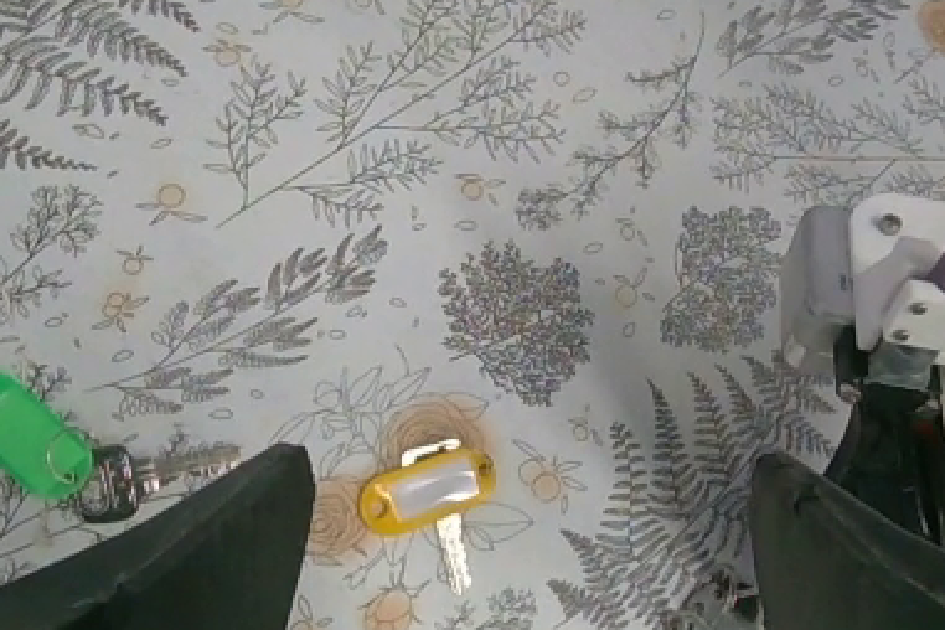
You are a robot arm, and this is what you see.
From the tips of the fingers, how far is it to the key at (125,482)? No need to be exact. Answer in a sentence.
From the end effector fingertips to the key at (125,482) it is 0.21 metres.
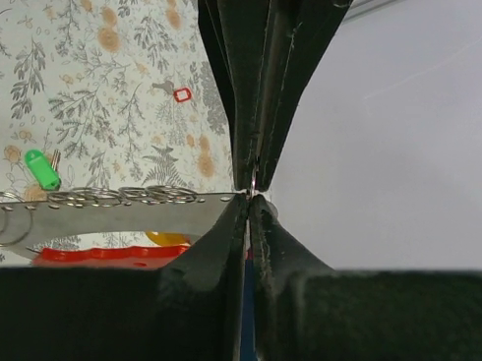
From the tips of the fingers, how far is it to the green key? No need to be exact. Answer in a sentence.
From the end effector fingertips to the green key it is 0.37 metres.
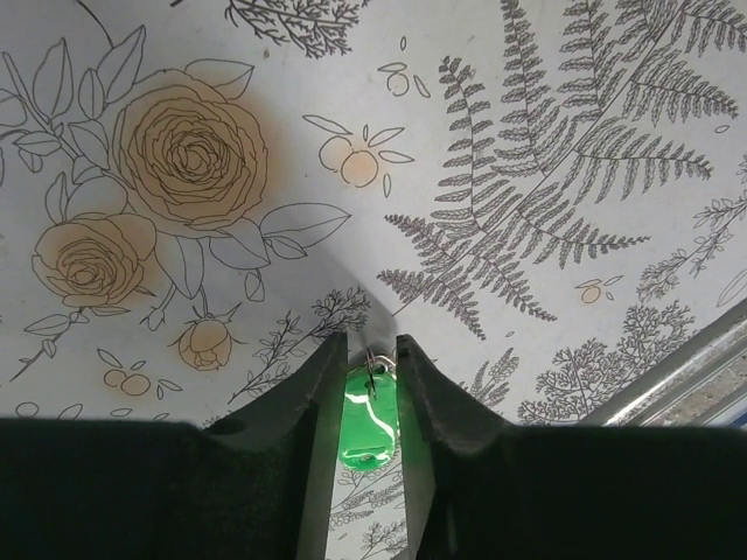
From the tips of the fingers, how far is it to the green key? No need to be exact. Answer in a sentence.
From the end effector fingertips to the green key it is 0.04 metres.
